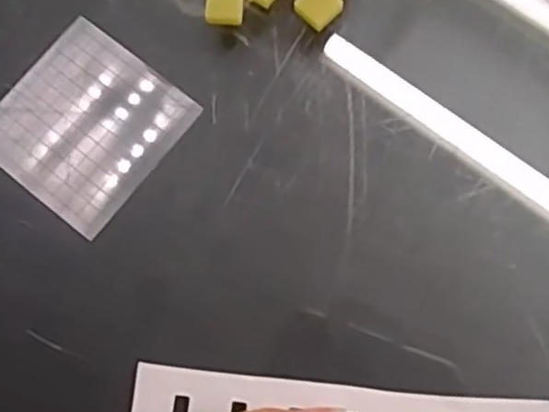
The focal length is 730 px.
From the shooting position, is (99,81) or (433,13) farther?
(99,81)

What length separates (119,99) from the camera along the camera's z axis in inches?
104.29

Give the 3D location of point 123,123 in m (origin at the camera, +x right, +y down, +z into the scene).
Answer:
(-0.547, -0.305, 2.631)

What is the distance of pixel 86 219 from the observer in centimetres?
261.4

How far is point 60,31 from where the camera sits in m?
2.702

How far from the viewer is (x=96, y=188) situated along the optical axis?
2.631 meters

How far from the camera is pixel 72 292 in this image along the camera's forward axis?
2.635m

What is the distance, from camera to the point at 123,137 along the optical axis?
263.7 centimetres

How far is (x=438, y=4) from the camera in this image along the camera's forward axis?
984mm

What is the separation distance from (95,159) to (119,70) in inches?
13.64

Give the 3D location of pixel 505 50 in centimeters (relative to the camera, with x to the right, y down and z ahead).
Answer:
(32.1, -21.8, 99.0)

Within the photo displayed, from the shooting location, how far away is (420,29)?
1006 millimetres

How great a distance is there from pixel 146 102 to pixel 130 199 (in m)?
0.356

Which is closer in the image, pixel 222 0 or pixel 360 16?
pixel 222 0

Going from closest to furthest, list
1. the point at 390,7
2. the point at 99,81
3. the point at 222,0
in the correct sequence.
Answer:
the point at 222,0
the point at 390,7
the point at 99,81

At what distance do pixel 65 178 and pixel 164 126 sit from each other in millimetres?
399

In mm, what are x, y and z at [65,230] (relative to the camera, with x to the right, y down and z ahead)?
(-744, 82, 2629)

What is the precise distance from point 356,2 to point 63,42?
1.968 m

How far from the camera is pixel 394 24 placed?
1003 mm

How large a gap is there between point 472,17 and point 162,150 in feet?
6.003

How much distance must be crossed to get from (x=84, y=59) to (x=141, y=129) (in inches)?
14.23

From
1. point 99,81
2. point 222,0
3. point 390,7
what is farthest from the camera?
point 99,81
